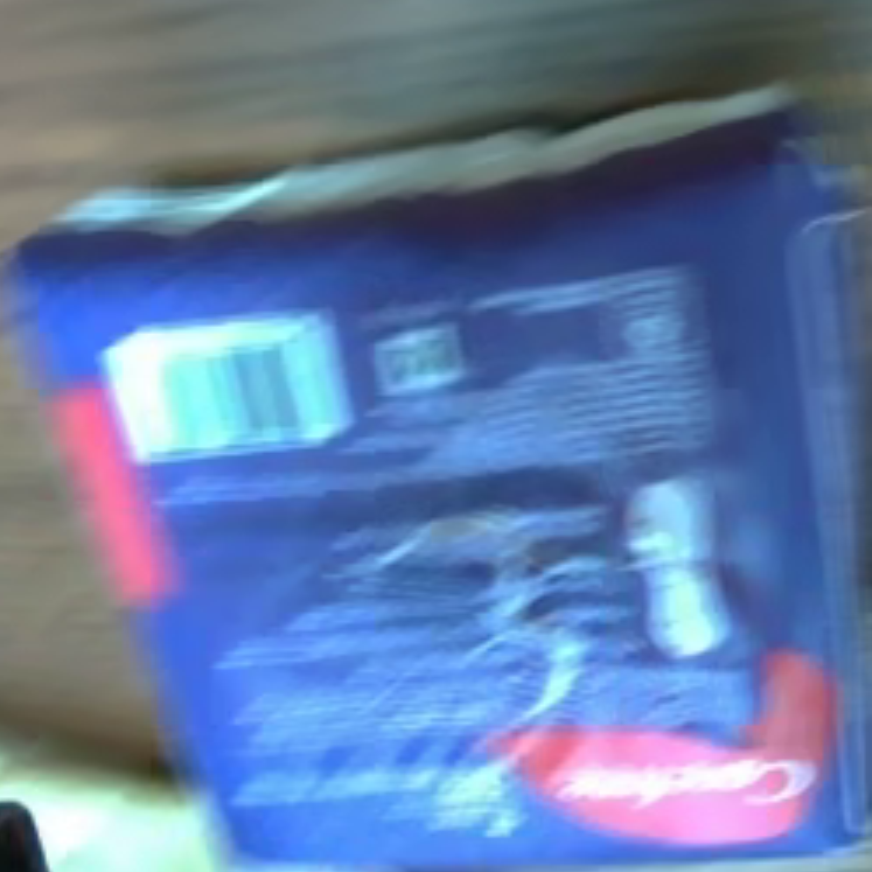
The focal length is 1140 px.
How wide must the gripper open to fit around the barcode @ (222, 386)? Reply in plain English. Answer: The barcode @ (222, 386) has a width of 1.9cm.
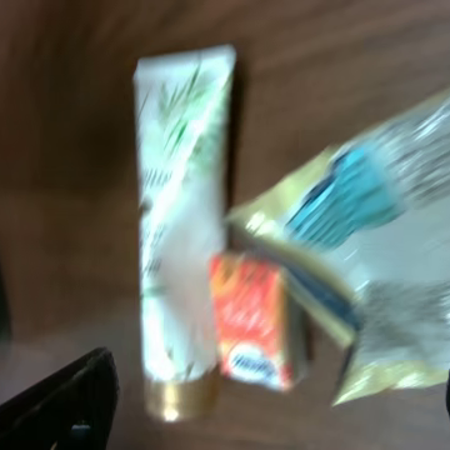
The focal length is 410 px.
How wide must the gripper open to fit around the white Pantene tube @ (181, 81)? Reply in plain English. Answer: The white Pantene tube @ (181, 81) has a width of 5.0cm.
